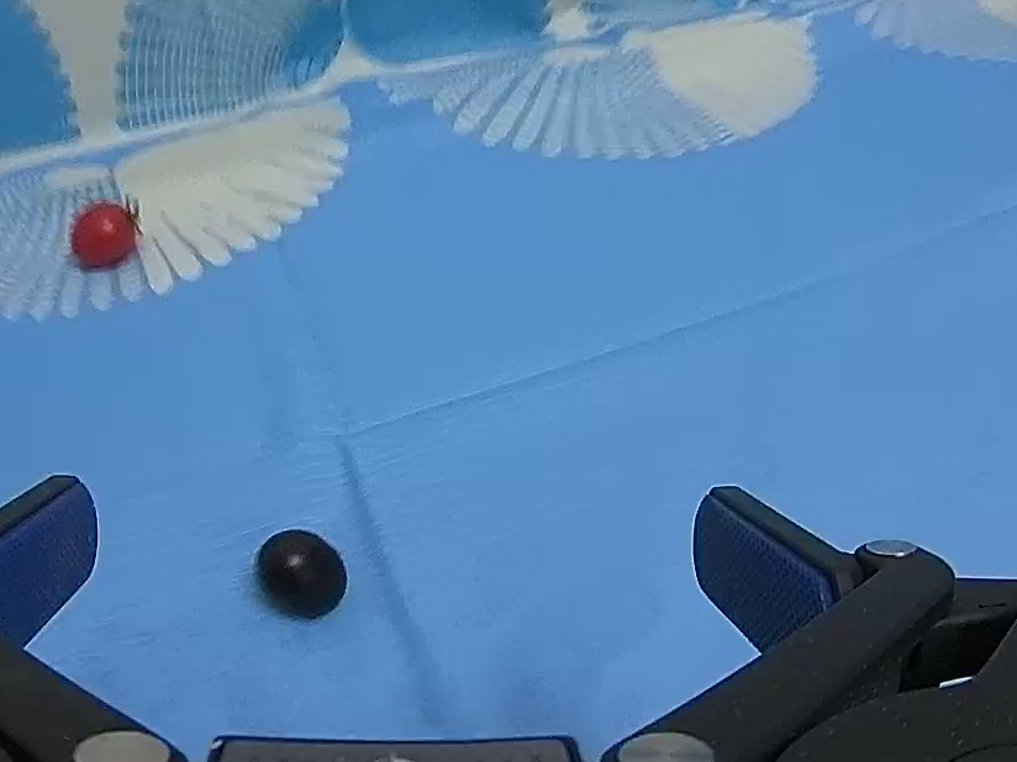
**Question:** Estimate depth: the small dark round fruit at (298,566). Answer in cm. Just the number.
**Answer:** 25.8

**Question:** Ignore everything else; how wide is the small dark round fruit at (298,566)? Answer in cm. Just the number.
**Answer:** 2.8

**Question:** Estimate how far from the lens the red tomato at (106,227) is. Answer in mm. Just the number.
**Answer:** 411

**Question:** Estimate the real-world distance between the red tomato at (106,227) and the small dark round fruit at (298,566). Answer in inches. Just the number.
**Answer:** 8.4

